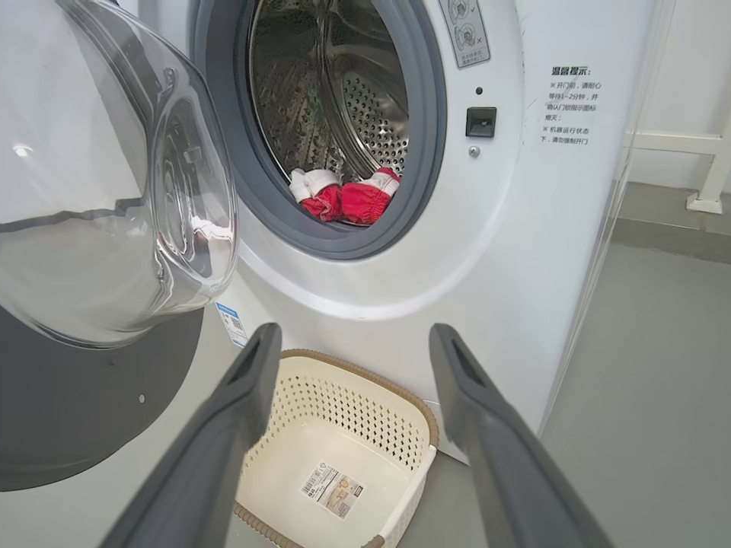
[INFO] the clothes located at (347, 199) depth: 52 centimeters
